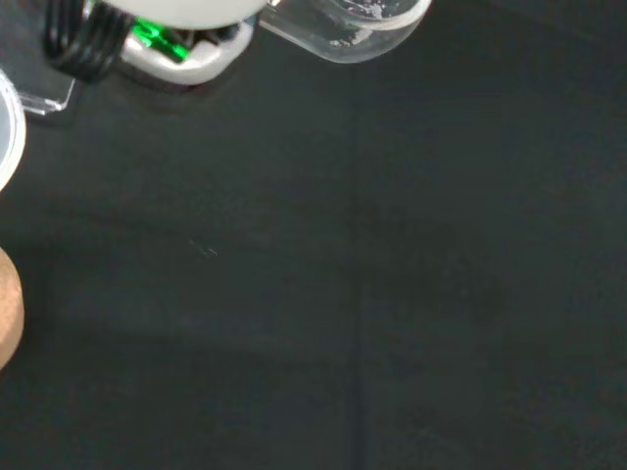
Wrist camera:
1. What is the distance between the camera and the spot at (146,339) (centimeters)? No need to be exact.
I'd estimate 33 centimeters.
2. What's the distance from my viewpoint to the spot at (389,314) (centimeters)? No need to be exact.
The spot at (389,314) sits about 39 centimeters away.
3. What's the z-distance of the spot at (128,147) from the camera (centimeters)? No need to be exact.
It's 39 centimeters away.
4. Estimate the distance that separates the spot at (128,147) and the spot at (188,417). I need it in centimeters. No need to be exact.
I'd say 18 centimeters.
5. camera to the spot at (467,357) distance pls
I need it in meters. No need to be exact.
I'd estimate 0.40 meters.
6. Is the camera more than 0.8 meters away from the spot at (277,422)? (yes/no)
no
